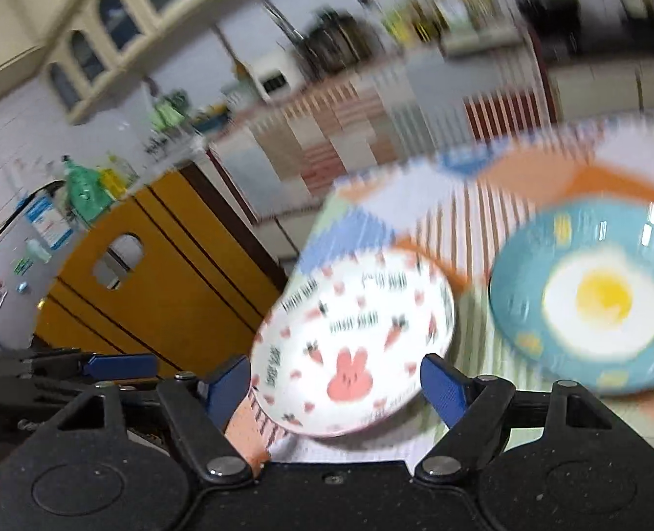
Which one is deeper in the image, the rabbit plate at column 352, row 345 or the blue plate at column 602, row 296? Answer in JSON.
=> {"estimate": "rabbit plate"}
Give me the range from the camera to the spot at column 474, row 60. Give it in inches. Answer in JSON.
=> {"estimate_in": 37.6}
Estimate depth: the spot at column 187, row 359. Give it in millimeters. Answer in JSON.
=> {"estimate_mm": 523}
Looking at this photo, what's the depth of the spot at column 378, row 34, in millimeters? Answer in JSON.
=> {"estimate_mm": 1344}
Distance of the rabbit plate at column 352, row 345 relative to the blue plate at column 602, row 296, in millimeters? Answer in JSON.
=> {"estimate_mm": 233}
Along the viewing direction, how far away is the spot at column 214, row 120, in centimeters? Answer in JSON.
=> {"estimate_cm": 165.2}
